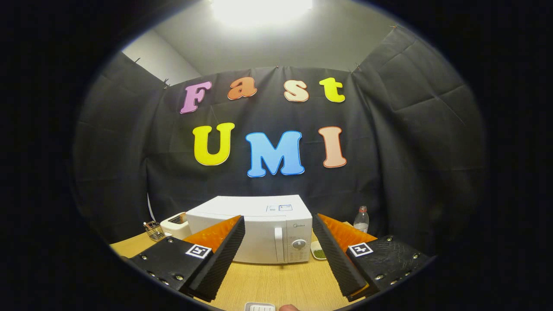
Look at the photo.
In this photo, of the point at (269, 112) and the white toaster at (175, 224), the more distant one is the point at (269, 112).
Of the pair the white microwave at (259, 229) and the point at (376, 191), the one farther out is the point at (376, 191).
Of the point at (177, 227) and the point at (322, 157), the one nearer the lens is the point at (177, 227).
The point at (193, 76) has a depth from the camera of sixty-six inches.
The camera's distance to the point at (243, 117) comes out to thirty-four inches.
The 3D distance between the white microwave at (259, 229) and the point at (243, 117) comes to thirty inches.
